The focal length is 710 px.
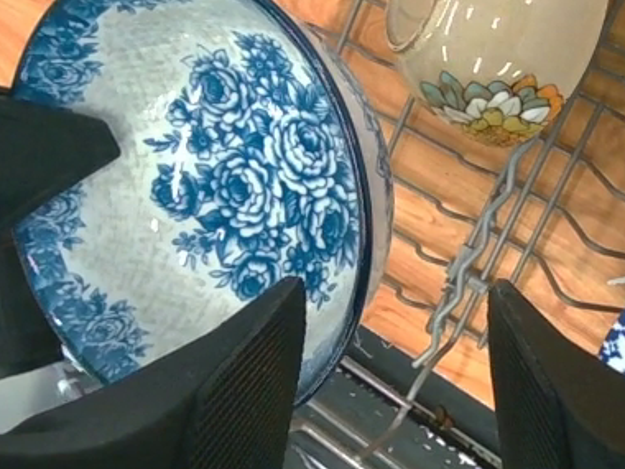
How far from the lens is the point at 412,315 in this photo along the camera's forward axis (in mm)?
421

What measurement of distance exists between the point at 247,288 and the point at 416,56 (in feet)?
0.448

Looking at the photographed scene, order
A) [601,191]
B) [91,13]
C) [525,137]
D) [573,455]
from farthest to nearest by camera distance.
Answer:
[601,191] → [525,137] → [91,13] → [573,455]

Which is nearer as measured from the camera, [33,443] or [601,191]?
[33,443]

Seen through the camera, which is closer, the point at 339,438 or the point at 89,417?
the point at 89,417

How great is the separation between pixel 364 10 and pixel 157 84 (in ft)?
0.785

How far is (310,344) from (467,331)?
0.227m

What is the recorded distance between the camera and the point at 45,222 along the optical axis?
0.720 feet

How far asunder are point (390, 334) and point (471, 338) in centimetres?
5.2

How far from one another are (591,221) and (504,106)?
0.347 ft

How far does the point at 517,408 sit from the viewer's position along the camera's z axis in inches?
4.05

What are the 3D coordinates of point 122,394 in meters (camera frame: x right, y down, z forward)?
(-0.023, 0.019, 0.092)

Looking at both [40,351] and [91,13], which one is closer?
[91,13]

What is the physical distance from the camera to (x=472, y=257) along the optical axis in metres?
0.388

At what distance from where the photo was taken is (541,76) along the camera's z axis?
0.908 ft

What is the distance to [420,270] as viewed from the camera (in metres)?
0.415

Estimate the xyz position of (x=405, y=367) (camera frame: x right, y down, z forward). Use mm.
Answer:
(58, 80, 429)

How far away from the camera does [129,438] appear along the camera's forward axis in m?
0.071

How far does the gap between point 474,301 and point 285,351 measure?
0.280m

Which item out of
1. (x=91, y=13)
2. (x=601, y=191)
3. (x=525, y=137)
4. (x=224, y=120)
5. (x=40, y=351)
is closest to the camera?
(x=91, y=13)

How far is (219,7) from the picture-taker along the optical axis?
0.183 m

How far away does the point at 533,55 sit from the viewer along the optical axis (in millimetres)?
273

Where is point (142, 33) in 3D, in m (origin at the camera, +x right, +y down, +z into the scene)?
(-0.045, -0.054, 0.197)
